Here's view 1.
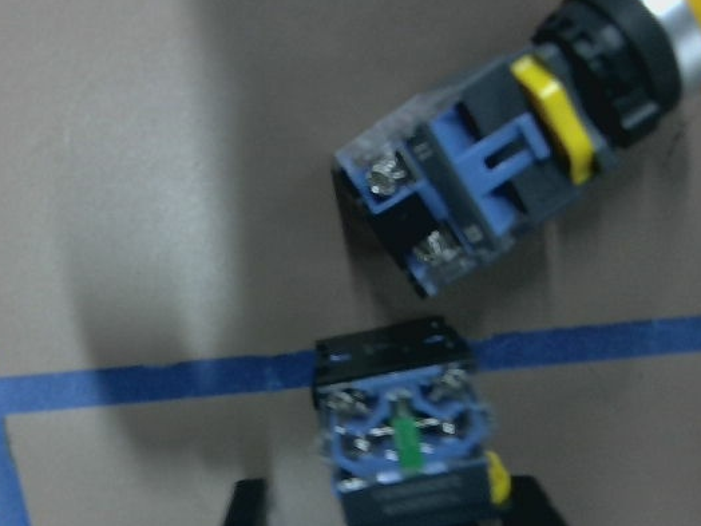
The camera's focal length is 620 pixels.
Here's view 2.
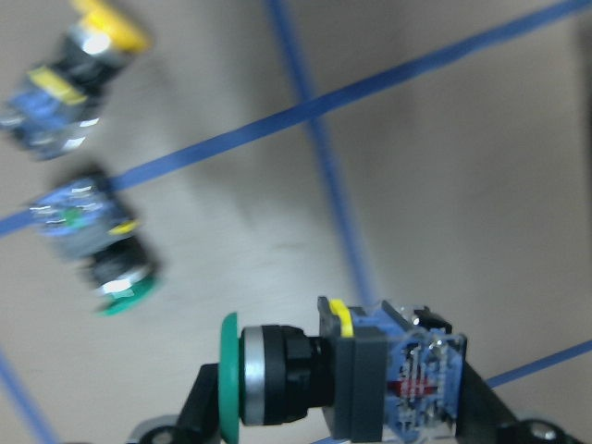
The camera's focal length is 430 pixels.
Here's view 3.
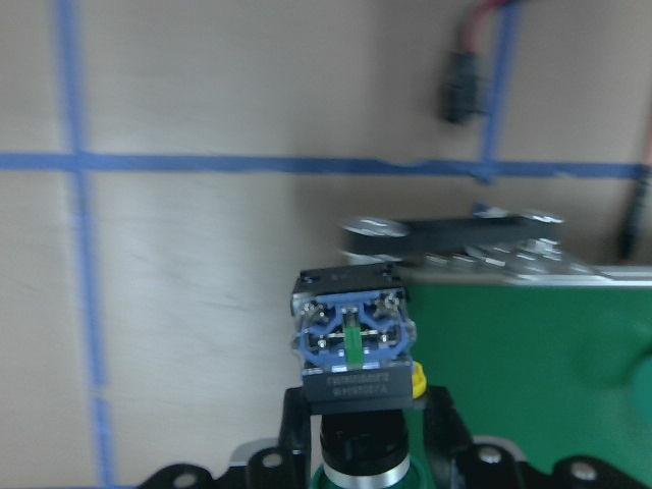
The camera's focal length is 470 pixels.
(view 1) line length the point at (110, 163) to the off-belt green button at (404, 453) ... 3.5 in.
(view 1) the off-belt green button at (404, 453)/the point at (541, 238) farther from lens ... The point at (541, 238).
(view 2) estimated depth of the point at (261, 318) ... 11.6 in.
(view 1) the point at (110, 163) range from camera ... 5.4 in.
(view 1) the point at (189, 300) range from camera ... 5.8 in.
